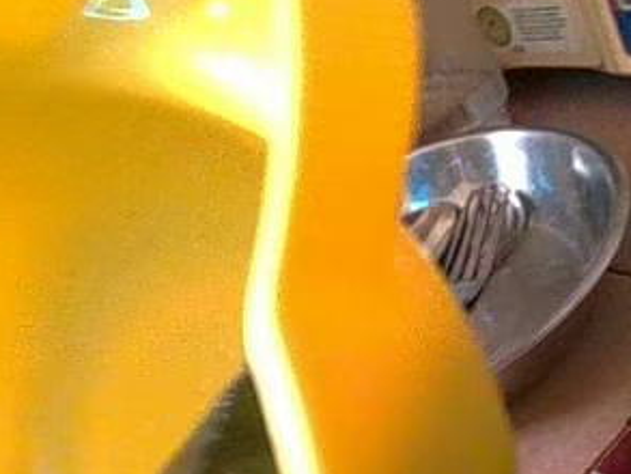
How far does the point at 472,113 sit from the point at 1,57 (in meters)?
0.296

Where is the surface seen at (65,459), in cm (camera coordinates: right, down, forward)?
(-4.4, 4.0, 16.0)

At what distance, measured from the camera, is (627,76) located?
0.366m

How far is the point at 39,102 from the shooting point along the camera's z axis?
0.112 meters

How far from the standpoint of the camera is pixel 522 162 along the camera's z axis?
12.46 inches

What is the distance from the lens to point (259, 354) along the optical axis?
0.055 metres

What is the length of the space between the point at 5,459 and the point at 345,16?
12.5 centimetres

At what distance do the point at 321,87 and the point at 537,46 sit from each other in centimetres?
32.9

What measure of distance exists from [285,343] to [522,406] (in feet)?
0.668

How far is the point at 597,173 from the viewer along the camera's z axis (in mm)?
280

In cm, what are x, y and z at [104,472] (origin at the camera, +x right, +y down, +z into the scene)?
(-3.7, 4.2, 15.9)

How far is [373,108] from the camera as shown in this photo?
6.2 cm

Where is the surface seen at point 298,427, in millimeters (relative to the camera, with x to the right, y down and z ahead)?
(-1, 12, 55)

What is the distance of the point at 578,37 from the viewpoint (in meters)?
0.342

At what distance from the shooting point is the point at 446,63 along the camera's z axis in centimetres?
38.2

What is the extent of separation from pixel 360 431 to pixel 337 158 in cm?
1.8

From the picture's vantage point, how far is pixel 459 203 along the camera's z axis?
0.329 meters

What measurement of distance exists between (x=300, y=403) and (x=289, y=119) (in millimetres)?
18
